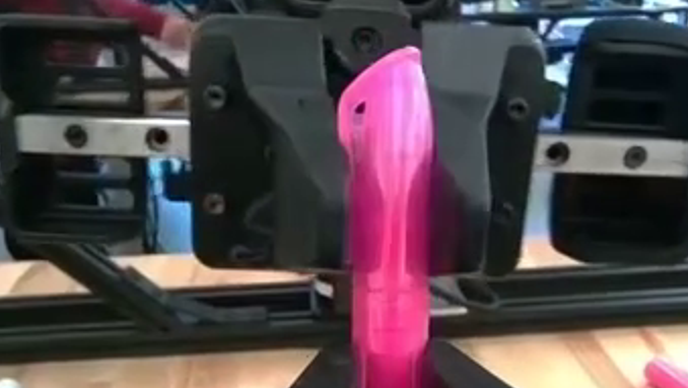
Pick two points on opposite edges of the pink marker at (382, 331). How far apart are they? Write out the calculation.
Real size: about 1.2 cm
Edge pixels: (351, 332), (426, 330)
Size in the image = sqrt((426 - 351)^2 + (332 - 330)^2) = 75 px
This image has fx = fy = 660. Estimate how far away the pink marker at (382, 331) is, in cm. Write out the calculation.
Distance from the camera = focal length * real size / size in the image = 660 * 1.2 / 75 = 10.6 cm
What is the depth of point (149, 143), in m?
0.165
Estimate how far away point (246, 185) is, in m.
0.149
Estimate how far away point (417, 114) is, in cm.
10.3
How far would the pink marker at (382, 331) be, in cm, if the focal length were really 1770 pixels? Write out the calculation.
Distance from the camera = focal length * real size / size in the image = 1770 * 1.2 / 75 = 28.3 cm
